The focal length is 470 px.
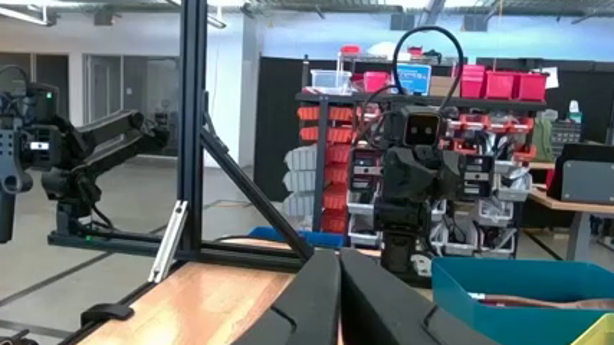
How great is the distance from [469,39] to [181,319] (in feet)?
15.871

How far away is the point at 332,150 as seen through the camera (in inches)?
111.81

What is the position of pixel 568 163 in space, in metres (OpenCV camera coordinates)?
(1.174, -0.041, 2.123)

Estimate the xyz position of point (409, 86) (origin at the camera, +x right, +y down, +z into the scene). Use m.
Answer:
(0.494, -0.415, 2.297)

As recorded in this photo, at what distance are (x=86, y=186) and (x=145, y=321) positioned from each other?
1.198ft

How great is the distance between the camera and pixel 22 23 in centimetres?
494.3

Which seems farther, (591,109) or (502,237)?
(591,109)

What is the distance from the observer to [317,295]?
79 mm

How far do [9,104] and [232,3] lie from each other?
451.2cm

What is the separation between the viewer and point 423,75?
227.3 cm

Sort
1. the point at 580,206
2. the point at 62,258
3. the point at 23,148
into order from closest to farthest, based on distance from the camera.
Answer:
the point at 23,148 < the point at 580,206 < the point at 62,258

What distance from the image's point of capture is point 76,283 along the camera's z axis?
2794 mm

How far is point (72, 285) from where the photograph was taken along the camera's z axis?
2765 millimetres

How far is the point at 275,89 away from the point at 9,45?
3069mm

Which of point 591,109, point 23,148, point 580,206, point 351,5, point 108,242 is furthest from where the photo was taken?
point 351,5

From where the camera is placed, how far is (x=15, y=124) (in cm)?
68.9

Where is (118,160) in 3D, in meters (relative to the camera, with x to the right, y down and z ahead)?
(-0.374, -0.024, 0.908)

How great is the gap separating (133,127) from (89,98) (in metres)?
4.570

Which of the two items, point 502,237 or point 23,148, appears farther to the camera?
point 502,237

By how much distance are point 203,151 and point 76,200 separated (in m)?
0.254

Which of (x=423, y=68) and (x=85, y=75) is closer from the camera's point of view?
(x=423, y=68)

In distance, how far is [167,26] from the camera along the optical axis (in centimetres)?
491.6

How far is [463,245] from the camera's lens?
2291 millimetres
